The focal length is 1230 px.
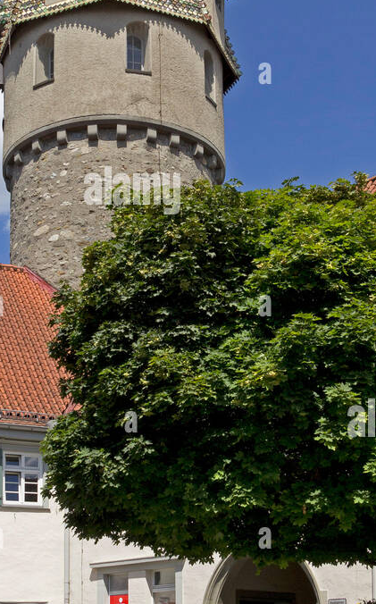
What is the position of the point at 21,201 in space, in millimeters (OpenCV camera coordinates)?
(-4942, -2987, 36264)

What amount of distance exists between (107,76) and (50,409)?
10.6 m

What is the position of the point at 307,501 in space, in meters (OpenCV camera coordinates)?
(1.43, 2.39, 14.97)

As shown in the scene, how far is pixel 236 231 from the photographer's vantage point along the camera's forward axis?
16.8 m

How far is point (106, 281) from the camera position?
17.2 meters

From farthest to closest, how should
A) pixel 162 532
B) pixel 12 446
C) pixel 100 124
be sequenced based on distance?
pixel 100 124 > pixel 12 446 > pixel 162 532

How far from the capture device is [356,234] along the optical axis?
16.0 meters

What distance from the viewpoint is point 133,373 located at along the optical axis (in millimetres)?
16141

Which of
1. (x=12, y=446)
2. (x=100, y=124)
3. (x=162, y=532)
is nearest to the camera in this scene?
(x=162, y=532)

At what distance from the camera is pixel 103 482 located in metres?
15.7

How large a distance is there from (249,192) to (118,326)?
2764 mm

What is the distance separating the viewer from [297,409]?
49.1 ft

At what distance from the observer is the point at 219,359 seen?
15584mm

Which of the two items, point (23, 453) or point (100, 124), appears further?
point (100, 124)

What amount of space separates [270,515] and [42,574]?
45.3 feet

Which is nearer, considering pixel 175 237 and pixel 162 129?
pixel 175 237

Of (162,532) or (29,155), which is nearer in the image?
(162,532)

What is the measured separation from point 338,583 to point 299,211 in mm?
10236

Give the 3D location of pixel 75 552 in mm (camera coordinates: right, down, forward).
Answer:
(-2608, 5782, 28660)

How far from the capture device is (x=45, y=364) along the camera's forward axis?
102 feet

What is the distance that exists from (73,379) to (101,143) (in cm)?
1805

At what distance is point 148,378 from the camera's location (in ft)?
51.4

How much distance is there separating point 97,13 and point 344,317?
74.3ft
